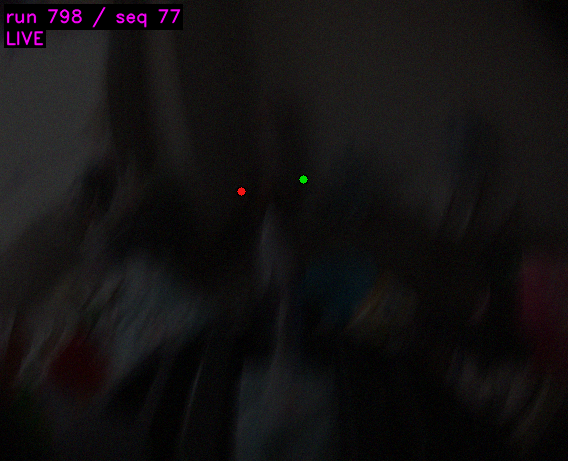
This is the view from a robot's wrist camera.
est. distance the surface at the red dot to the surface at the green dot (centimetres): 49
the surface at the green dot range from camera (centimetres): 167
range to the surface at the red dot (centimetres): 163
